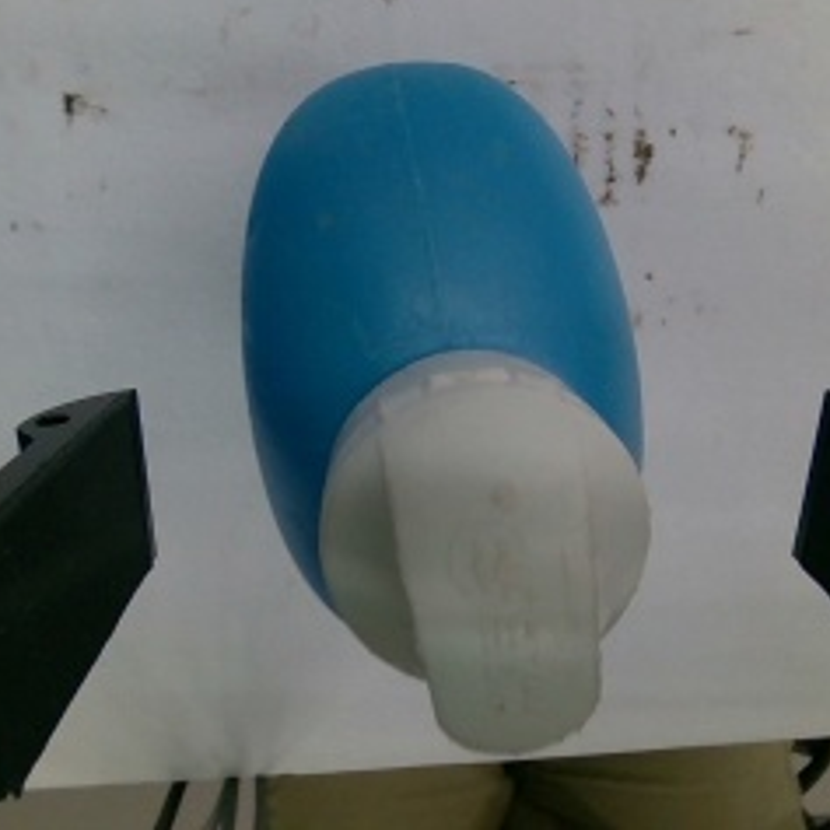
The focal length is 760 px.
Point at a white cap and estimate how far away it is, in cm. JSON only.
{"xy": [485, 502], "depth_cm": 6.5}
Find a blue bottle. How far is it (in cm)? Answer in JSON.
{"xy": [439, 337], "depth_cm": 8.3}
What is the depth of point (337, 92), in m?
0.10
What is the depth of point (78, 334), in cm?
25.5
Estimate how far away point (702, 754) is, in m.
0.47
